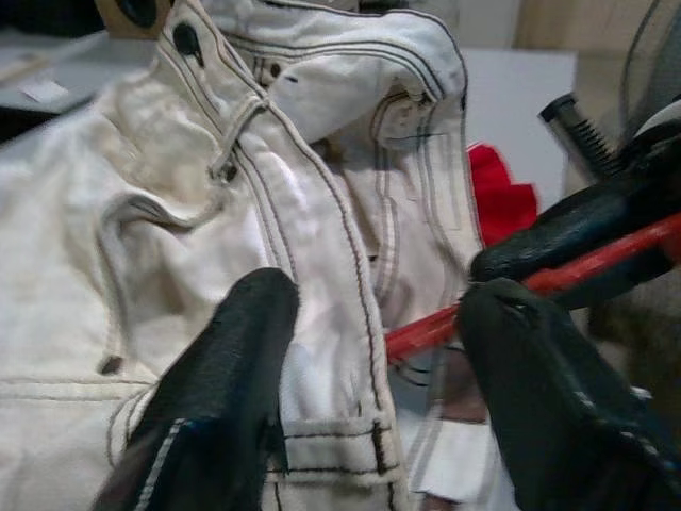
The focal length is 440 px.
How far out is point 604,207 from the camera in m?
0.14

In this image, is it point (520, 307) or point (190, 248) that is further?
point (190, 248)

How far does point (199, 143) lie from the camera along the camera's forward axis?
9.40 inches

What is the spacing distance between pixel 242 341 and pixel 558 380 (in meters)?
0.05

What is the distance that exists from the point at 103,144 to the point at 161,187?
0.208 ft

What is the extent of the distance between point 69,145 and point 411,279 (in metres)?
0.23

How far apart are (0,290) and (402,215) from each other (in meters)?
0.21

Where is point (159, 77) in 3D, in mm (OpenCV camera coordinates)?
(-112, -109, 261)

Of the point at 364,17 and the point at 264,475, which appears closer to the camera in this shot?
the point at 264,475

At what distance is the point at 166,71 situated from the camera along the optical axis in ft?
0.84

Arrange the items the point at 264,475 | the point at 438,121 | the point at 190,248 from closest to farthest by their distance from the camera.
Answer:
the point at 264,475 < the point at 190,248 < the point at 438,121

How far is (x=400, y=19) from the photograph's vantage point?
23.5 centimetres

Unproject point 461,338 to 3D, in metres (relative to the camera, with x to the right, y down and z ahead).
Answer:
(0.027, 0.019, 0.101)

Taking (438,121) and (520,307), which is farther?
(438,121)

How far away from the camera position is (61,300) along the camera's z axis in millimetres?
195

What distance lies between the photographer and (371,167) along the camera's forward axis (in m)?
0.28

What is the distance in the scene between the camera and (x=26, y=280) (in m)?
0.21

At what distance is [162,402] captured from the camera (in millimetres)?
60

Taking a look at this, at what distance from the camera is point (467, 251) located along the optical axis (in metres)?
0.24

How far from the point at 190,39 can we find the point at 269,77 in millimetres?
47

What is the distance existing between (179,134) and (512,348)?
224 millimetres

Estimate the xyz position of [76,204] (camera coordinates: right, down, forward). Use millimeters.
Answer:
(-132, -26, 213)

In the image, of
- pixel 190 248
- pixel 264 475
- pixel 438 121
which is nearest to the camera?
pixel 264 475
